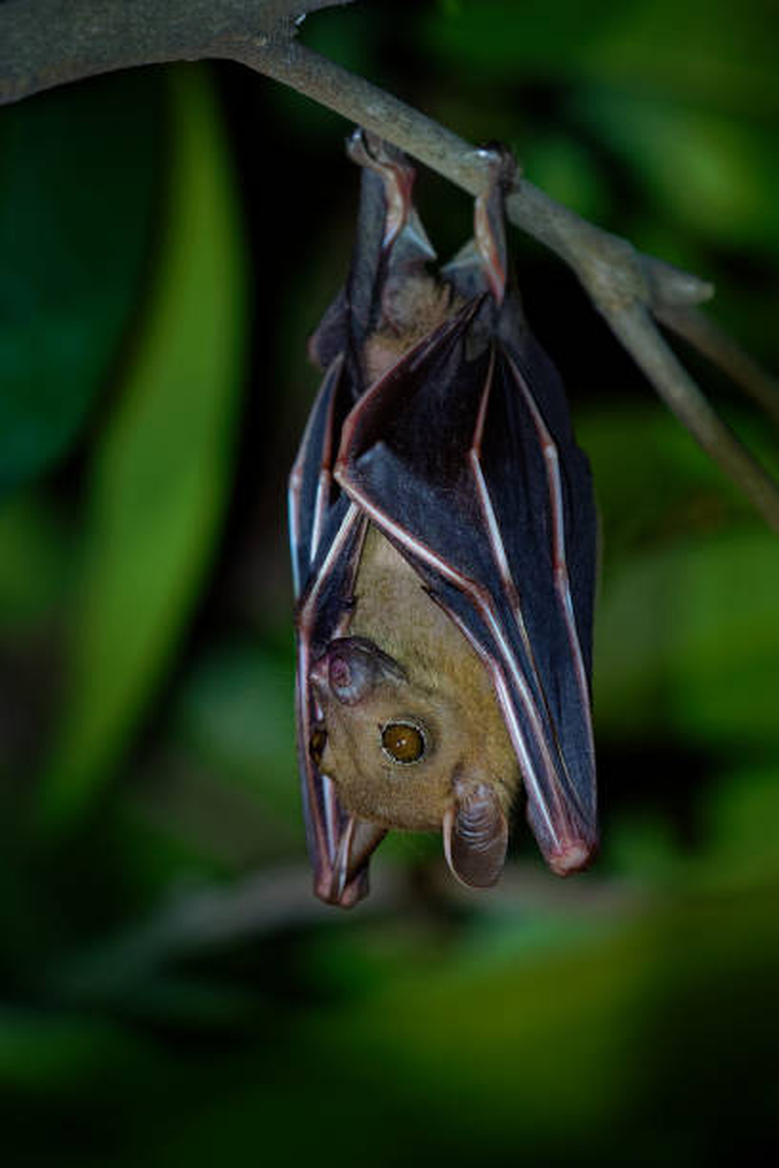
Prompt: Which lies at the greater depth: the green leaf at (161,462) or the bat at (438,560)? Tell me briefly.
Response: The green leaf is further.

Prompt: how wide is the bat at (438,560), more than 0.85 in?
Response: yes

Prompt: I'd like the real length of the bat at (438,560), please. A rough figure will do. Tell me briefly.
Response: I'd guess 4 in.

